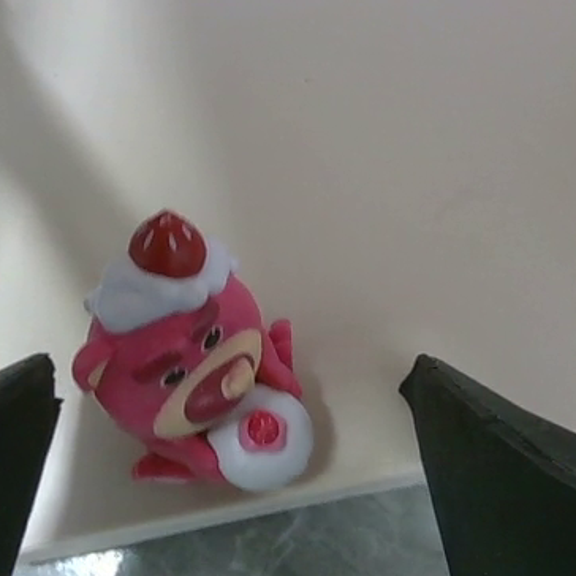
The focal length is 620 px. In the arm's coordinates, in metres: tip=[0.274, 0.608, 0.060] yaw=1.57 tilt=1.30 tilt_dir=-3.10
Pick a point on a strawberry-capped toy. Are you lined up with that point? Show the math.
Strawberry-capped toy: pixel (181, 361)
Spot straight below the gripper: (231, 371)
Offset right in the picture ≈ -0.002 m
Offset up in the picture ≈ -0.010 m
Picture right, in the arm's axes = (cos(yaw), sin(yaw)) = (cos(1.57), sin(1.57)) = (0.001, 1.000)
Picture up, in the arm's axes = (-sin(yaw), cos(yaw)) = (-1.000, 0.001)
Move = offset right · picture right + offset up · picture up = -0.002 · (0.001, 1.000) + (-0.010) · (-1.000, 0.001) = (0.010, -0.002) m
Goal = tip + move = (0.274, 0.608) + (0.010, -0.002) = (0.284, 0.606) m
Length of the move = √(0.010² + (-0.002)²) = 0.010 m
Lined up (within 0.02 m)? 0.010 < 0.02, so yes
